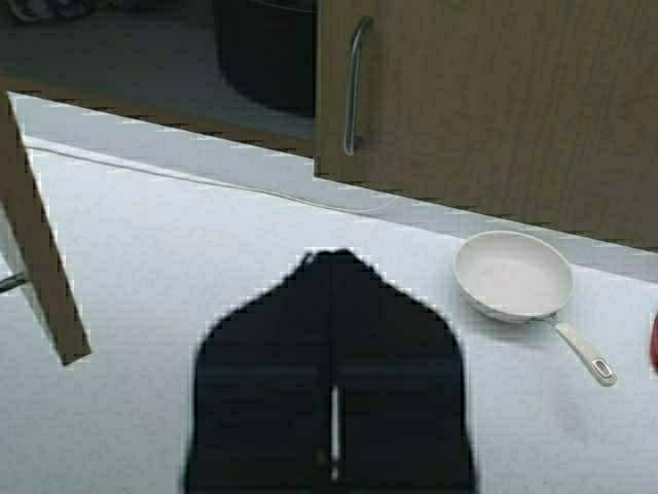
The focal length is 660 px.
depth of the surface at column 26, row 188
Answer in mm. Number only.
339

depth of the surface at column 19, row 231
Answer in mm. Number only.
339

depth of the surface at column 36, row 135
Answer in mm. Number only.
1052

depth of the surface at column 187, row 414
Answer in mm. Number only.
710

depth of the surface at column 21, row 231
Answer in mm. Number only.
339

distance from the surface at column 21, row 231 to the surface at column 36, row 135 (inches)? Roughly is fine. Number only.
32

